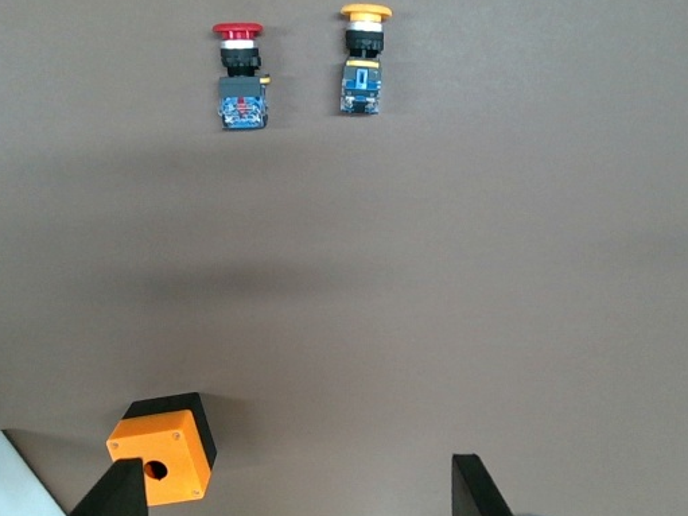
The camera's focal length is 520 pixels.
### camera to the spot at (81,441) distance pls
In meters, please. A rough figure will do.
~0.52 meters.

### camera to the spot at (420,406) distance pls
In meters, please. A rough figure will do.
~0.52 meters.

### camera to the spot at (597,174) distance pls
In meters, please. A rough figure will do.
~0.45 meters.

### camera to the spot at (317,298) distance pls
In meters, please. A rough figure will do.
~0.48 meters.

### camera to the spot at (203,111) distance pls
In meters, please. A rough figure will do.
~0.43 meters.

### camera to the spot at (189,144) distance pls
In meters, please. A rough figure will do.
~0.44 meters.

